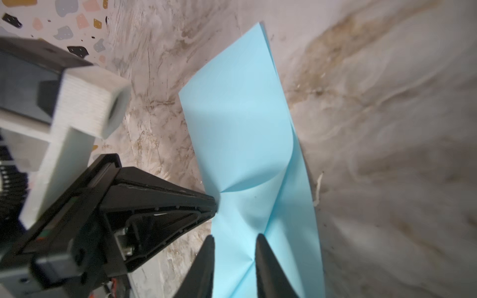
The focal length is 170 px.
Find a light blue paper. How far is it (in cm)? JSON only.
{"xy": [246, 144], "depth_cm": 12.7}
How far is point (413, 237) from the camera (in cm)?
6.9
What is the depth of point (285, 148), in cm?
10.6
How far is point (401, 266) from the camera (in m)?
0.07
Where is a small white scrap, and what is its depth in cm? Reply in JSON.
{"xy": [318, 180], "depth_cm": 9.4}
